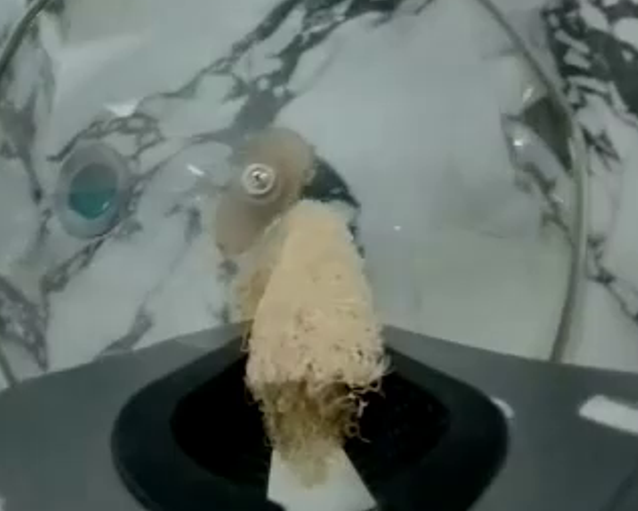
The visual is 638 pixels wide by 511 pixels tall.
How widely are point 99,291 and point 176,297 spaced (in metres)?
0.05

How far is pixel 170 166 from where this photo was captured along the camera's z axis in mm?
163

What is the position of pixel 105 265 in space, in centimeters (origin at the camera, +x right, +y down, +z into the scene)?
(-12.7, 1.2, 16.4)

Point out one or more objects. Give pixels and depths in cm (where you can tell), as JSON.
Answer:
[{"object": "round clear glass pot lid", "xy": [455, 146]}, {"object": "metal knob", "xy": [261, 182], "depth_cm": 13.2}]

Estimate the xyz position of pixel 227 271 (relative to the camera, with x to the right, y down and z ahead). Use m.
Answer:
(-0.051, 0.010, 0.168)

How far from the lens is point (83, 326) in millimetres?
164

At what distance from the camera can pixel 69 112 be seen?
6.08 inches

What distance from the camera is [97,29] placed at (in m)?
0.15

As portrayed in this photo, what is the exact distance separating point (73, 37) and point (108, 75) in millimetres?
57

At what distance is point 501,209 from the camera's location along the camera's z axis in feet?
0.57

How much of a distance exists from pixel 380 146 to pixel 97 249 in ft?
0.60

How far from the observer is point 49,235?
0.16 meters

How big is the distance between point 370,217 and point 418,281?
4.7 centimetres

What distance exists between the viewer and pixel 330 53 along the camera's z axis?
165 mm

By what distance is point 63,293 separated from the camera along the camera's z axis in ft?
0.53
